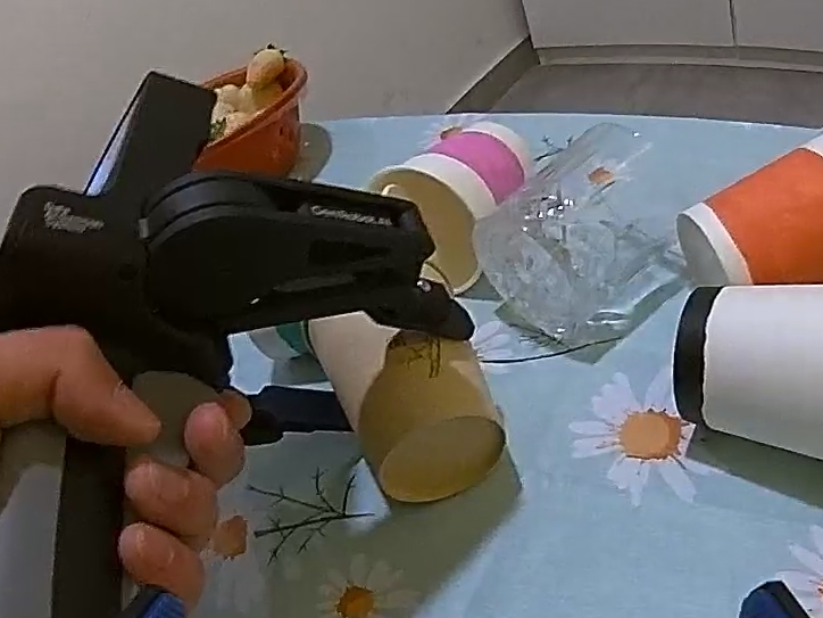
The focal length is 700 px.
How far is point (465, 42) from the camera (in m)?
1.404
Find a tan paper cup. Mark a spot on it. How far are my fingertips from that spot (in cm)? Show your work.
Where the fingertips would meet: at (463, 594), depth: about 12.9 cm
Tan paper cup: at (412, 393), depth: about 25.1 cm
Ahead = object depth - fingertip depth = 25.1 - 12.9 = 12.2 cm
Right of the fingertips: about -1.7 cm
Down from the fingertips: about -3.9 cm
Total distance = sqrt(ahead^2 + right^2 + down^2) = sqrt(12.2^2 + (-1.7)^2 + (-3.9)^2) = 12.9 cm
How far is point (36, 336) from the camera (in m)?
0.141
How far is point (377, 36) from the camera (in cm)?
115.8
